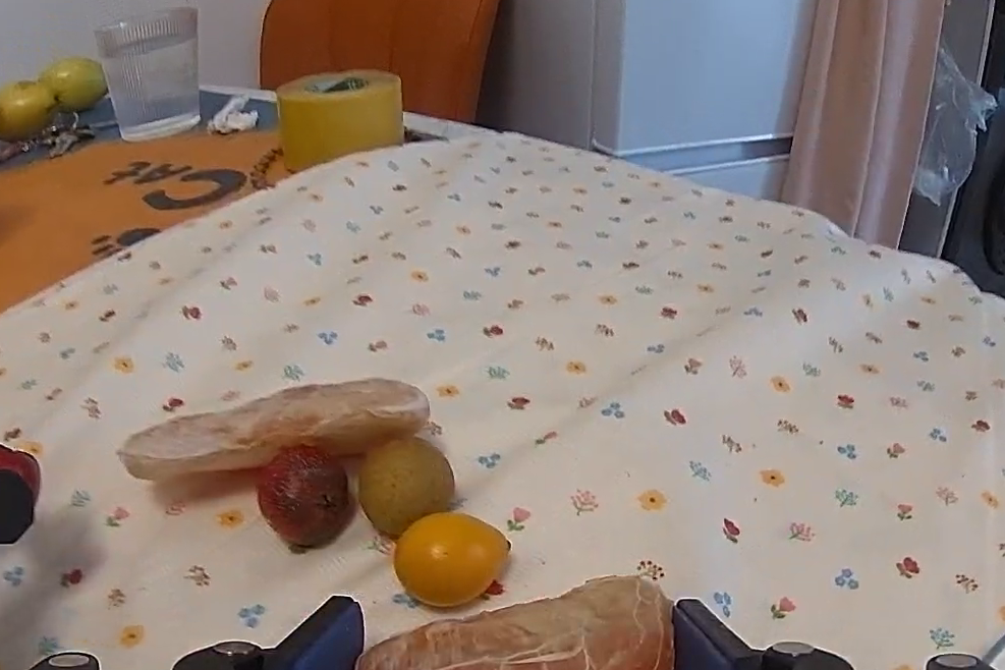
Operator: If a printer prints this photo starting from its top edge, which of the green fruit located at (405, 485) or the yellow tape roll gets printed first?
Robot: the yellow tape roll
Operator: If an editor dragged the two together until they overlapped, respecting occlusion by depth, which of the red fruit located at (303, 495) or the yellow tape roll would stay fully visible?
Robot: the red fruit
